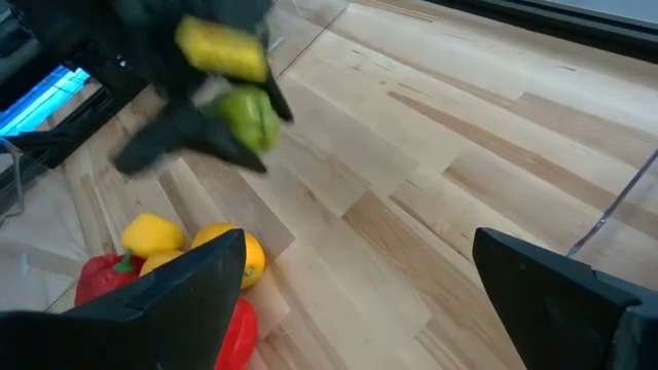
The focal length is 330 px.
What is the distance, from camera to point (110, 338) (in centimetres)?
5.1

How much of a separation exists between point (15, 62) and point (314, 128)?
0.778 meters

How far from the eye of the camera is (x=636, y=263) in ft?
0.724

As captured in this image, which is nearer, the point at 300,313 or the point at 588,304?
the point at 588,304

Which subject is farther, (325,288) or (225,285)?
(325,288)

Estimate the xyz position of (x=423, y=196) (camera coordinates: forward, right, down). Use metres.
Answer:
(0.299, 0.080, 0.009)

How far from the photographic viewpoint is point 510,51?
0.338 meters

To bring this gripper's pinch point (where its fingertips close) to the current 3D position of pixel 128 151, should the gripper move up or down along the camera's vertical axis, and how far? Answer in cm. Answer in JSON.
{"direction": "up", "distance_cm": 4.0}

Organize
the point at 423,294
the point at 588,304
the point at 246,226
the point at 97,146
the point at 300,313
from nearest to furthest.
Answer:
the point at 588,304
the point at 423,294
the point at 300,313
the point at 246,226
the point at 97,146

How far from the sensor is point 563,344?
0.072 m

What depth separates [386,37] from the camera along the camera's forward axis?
0.417 metres

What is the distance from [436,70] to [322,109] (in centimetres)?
13.5

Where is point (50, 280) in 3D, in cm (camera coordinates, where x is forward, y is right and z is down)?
(42.8, -36.8, 12.1)

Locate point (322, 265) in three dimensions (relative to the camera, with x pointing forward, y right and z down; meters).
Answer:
(0.302, -0.011, 0.071)

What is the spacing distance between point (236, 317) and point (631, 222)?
0.298 metres

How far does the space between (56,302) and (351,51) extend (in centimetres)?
48.2

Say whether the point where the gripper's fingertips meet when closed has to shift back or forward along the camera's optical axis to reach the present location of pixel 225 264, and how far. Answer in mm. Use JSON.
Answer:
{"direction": "back", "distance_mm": 20}

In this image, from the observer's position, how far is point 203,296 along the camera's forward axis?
3.06 inches

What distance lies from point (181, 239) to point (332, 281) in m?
0.173

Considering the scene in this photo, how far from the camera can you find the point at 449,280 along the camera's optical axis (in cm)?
25.9

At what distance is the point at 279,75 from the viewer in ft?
1.496

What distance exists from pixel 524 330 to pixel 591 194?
22.5 centimetres

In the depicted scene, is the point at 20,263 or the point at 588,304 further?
the point at 20,263

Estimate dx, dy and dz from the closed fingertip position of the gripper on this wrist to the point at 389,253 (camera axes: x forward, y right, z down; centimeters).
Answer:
(17.7, 3.7, 3.8)

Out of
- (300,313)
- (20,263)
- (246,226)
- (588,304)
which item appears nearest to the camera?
(588,304)

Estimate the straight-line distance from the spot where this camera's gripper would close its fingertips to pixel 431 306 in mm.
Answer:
175

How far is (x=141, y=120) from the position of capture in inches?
21.10
